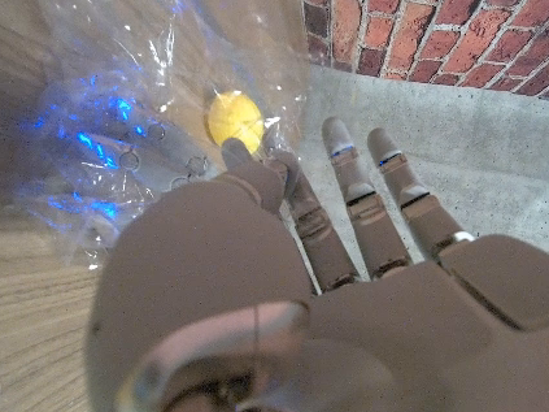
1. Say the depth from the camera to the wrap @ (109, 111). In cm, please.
Approximately 19.0 cm.
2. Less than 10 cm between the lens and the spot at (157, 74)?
no
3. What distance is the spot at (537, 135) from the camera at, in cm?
It's about 75.3 cm away.
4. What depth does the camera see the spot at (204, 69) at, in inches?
That's 11.8 in.
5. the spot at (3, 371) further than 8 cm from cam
yes
